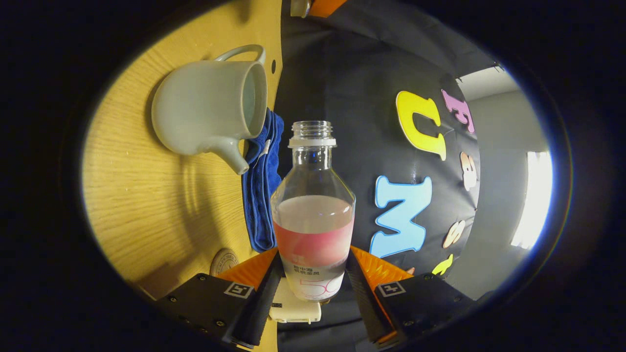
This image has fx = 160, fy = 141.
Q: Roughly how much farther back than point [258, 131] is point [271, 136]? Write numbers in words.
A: nineteen centimetres
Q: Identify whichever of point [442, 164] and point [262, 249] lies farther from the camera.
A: point [442, 164]
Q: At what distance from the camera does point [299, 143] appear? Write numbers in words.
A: ten centimetres
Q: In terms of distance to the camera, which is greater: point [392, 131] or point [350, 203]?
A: point [392, 131]
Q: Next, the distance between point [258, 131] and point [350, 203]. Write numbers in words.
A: nine centimetres
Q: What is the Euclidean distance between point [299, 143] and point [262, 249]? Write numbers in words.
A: twenty-seven centimetres
